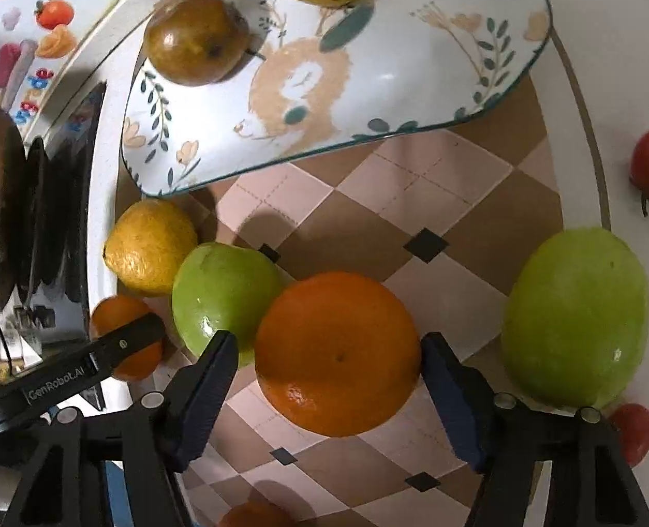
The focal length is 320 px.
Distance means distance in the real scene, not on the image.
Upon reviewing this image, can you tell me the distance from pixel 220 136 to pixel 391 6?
0.122 meters

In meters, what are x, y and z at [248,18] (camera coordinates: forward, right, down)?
(0.163, -0.051, -0.162)

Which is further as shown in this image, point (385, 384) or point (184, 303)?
point (184, 303)

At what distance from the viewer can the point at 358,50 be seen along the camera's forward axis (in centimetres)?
13.3

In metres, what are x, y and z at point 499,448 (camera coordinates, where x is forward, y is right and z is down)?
(0.058, 0.041, 0.043)

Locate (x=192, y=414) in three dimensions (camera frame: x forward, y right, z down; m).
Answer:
(0.076, -0.036, 0.042)

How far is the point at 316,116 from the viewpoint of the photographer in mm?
142

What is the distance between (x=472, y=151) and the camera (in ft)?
0.393

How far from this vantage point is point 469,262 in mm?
122

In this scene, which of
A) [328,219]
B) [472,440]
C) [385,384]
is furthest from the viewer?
[328,219]

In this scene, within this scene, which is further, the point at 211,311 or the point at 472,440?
the point at 211,311

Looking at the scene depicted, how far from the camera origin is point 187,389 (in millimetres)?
82

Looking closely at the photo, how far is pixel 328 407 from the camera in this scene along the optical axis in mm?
100

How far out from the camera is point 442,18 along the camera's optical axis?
11.3 centimetres

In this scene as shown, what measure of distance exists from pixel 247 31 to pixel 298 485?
0.268 metres

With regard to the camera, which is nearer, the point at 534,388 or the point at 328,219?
the point at 534,388

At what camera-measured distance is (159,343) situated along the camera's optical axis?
0.644 feet

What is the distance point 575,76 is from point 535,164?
53mm

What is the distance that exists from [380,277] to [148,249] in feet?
0.381

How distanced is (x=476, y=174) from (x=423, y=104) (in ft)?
0.119

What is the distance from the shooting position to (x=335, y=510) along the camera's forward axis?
5.97 inches

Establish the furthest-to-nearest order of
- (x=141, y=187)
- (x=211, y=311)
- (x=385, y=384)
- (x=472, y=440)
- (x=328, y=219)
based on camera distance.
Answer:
(x=141, y=187) → (x=328, y=219) → (x=211, y=311) → (x=385, y=384) → (x=472, y=440)

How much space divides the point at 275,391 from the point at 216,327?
37 mm
